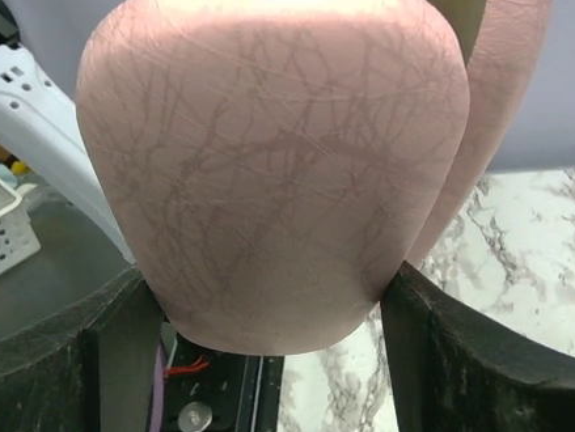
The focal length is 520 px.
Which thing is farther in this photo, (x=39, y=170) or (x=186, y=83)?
(x=39, y=170)

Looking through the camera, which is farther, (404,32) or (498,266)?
(498,266)

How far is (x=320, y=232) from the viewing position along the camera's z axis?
0.10 m

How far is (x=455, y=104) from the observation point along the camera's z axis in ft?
0.29

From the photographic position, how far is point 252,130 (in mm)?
85

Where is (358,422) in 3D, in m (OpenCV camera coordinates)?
(0.059, 0.170, 0.427)

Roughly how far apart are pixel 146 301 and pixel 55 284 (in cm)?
55.2

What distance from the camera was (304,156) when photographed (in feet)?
0.29

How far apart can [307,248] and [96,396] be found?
48mm

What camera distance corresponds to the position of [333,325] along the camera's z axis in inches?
5.21

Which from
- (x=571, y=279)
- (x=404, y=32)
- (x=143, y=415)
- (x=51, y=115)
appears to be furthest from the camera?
(x=571, y=279)

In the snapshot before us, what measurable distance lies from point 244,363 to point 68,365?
419mm

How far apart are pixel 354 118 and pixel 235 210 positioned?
0.097 feet

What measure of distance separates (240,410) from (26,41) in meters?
0.52

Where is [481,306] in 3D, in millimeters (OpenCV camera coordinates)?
(187, 88, 493)

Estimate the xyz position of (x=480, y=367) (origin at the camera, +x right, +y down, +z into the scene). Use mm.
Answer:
(26, 21, 70)

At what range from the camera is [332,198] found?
0.10m

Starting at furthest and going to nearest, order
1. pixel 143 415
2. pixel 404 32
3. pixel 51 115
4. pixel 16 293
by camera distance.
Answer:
pixel 16 293 → pixel 51 115 → pixel 143 415 → pixel 404 32

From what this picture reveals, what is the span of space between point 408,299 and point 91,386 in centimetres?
6.7

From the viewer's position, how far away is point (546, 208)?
581 millimetres

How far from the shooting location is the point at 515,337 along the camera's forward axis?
0.280 ft

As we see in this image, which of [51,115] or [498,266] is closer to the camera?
[51,115]

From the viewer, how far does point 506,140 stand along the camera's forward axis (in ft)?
2.19
